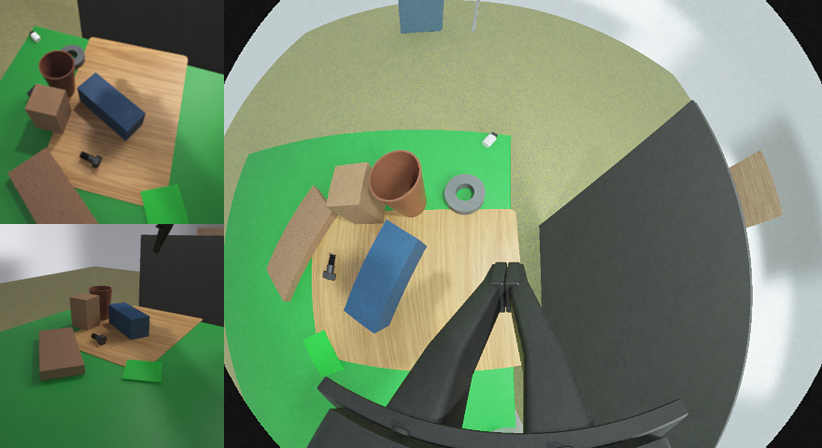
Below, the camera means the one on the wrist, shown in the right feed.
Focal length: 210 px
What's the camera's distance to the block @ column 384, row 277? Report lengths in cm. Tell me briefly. From where the picture was taken, the block @ column 384, row 277 is about 22.5 cm away.
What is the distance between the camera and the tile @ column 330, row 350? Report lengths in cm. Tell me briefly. The tile @ column 330, row 350 sits 20.0 cm from the camera.
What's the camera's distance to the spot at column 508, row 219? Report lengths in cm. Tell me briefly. The spot at column 508, row 219 lies at roughly 35.4 cm from the camera.
